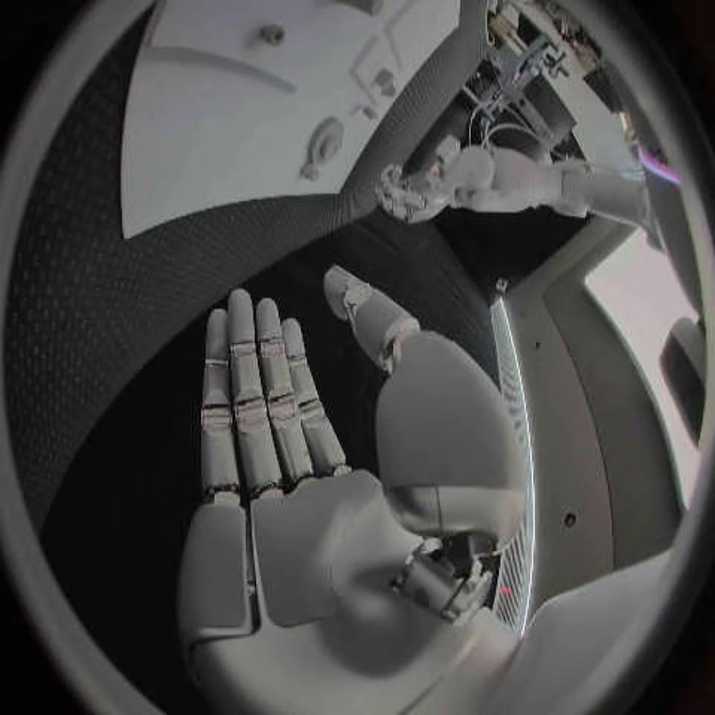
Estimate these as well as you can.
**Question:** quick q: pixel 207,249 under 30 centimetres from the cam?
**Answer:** Yes.

